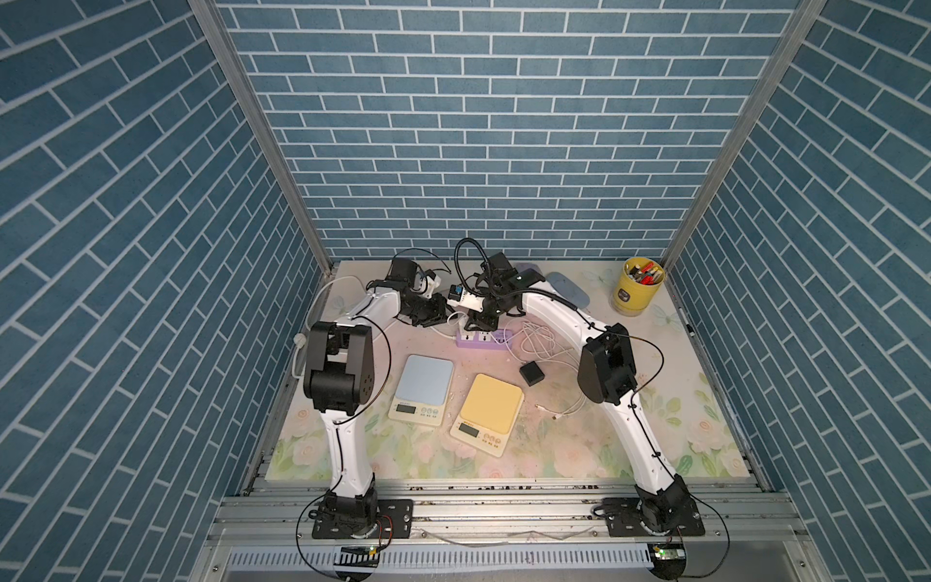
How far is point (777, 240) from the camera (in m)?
0.81
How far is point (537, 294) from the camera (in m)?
0.71
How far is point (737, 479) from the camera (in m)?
0.83
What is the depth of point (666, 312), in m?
1.12
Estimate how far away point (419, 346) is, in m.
1.03
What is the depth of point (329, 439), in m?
0.59
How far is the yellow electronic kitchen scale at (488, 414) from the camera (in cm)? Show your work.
True size ≈ 13.6 cm
Edge pixels: (462, 403), (514, 424)
Apparent size = √((514 − 462)² + (424 − 403)²) = 56 px
Focal length ≈ 360 px
Depth = focal length × true size ÷ apparent size = 360 × 13.6 ÷ 56 = 87.4 cm
